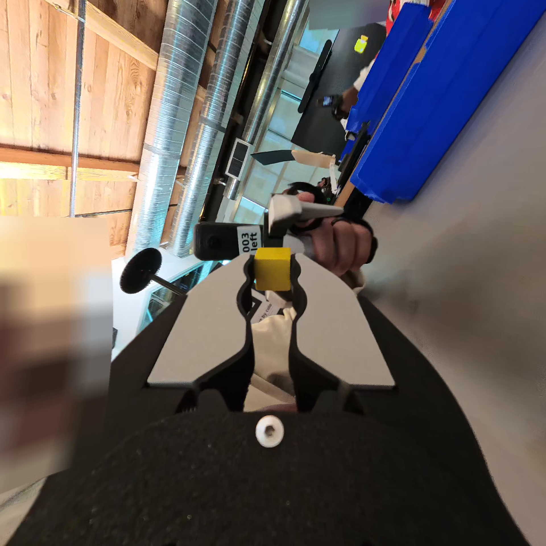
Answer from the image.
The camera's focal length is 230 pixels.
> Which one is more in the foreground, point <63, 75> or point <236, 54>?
point <63, 75>
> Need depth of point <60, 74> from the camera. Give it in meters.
2.02
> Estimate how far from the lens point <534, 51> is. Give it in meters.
0.26
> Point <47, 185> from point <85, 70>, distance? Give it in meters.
1.16
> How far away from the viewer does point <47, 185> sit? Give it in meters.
2.33
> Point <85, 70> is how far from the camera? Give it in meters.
2.15
